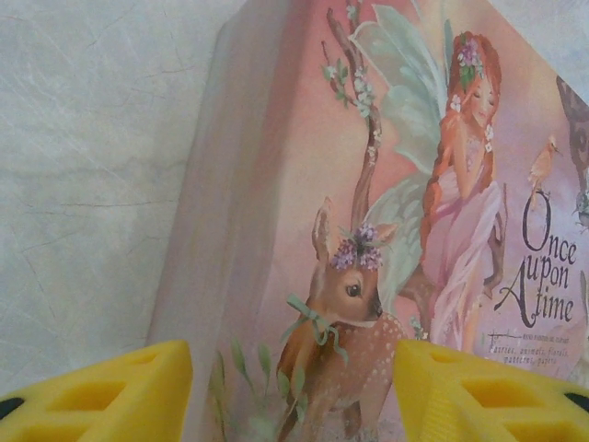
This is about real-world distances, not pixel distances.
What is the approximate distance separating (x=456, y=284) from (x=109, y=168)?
0.138m

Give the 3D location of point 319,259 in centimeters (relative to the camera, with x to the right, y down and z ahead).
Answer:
(0.8, 1.0, 9.4)

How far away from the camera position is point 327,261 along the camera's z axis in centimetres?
9.5

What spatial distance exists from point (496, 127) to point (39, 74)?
17.0cm

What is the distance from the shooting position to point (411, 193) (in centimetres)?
11.1

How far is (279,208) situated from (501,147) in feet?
0.328

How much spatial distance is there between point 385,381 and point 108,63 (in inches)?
6.00

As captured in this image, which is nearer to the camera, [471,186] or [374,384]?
[374,384]

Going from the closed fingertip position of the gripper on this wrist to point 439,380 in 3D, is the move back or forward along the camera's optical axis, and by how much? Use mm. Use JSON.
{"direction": "back", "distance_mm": 25}

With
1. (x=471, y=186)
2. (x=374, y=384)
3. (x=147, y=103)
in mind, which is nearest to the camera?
(x=374, y=384)

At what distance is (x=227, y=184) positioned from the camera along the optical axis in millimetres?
111

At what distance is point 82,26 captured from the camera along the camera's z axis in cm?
13.6

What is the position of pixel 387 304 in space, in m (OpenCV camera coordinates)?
(0.029, 0.024, 0.107)

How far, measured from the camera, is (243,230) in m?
0.096

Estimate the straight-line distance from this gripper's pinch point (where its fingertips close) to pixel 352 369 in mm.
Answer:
19

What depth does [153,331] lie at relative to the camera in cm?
14.6

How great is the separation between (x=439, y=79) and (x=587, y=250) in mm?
147

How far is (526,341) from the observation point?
158 millimetres

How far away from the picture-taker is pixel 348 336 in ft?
0.325

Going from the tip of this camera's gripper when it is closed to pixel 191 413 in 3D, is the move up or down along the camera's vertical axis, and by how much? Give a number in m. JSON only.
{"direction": "down", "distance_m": 0.019}

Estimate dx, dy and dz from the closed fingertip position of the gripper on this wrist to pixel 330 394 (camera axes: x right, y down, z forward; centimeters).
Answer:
(1.1, 1.2, 0.5)

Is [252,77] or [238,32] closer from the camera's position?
[252,77]

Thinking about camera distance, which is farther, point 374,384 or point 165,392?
point 374,384

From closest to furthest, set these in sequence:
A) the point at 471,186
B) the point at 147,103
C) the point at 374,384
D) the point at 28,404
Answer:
the point at 28,404, the point at 374,384, the point at 471,186, the point at 147,103

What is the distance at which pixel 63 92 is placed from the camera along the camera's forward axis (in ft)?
0.437

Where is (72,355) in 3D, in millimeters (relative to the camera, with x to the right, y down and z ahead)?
(-83, 51, 137)

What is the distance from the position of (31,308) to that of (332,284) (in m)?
0.111
